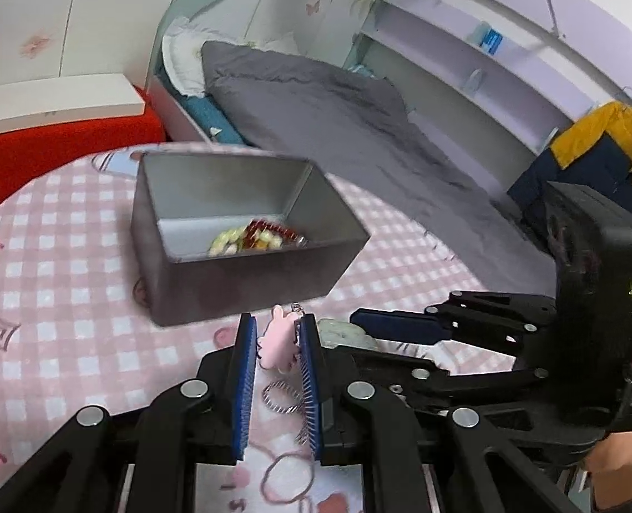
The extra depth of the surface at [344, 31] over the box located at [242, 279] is 139.6 centimetres.
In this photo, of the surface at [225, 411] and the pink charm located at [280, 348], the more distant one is the pink charm located at [280, 348].
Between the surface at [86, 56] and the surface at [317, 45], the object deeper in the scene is the surface at [317, 45].
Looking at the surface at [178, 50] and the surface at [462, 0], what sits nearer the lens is the surface at [178, 50].
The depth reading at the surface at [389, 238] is 37.8 centimetres.
